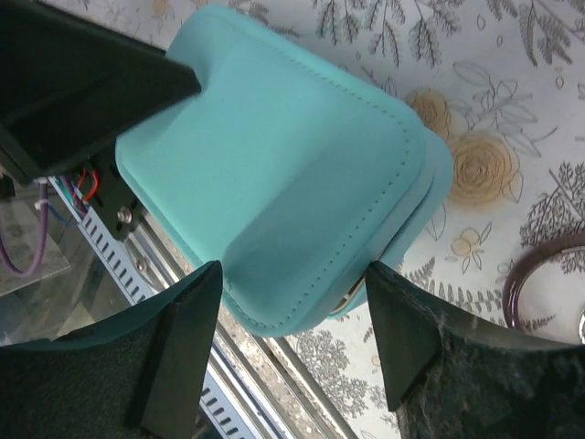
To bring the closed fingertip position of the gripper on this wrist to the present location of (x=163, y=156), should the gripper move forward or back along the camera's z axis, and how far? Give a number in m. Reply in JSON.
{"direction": "forward", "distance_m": 0.031}

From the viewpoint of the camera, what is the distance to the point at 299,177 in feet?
0.465

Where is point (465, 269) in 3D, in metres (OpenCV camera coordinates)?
(0.098, 0.026, 0.206)

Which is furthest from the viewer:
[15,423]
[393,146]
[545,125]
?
[545,125]

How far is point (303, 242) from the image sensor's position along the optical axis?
0.138m

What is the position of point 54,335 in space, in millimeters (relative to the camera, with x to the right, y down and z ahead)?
(-313, 145, 459)

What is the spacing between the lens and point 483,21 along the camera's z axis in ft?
0.577

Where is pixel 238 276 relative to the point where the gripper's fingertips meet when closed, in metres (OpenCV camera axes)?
(-0.023, 0.003, 0.000)

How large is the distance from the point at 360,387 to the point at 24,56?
0.266 meters

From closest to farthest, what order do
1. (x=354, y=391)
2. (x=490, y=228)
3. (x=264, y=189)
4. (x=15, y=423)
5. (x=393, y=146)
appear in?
(x=15, y=423), (x=393, y=146), (x=264, y=189), (x=490, y=228), (x=354, y=391)

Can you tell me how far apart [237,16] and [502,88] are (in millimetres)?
137

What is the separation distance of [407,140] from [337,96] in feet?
0.109

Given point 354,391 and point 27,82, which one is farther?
point 354,391

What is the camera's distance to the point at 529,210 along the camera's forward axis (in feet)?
0.606

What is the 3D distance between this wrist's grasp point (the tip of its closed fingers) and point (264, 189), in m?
0.035

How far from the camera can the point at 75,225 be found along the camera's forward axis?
1.254 feet

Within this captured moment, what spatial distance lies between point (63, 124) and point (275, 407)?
0.264 m

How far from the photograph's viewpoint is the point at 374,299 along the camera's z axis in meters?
0.136

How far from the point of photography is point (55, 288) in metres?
0.431

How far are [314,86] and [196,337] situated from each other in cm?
10.4

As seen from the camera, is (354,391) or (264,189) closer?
(264,189)

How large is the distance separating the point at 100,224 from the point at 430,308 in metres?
0.352

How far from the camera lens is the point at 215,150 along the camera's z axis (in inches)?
6.45

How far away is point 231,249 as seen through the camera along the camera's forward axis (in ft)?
0.501

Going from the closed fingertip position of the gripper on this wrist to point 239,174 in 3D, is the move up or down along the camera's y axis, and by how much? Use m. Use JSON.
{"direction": "up", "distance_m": 0.040}

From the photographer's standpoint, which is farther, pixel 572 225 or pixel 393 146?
pixel 572 225

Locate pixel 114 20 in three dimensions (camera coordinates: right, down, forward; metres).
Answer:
(-0.149, -0.167, 0.290)
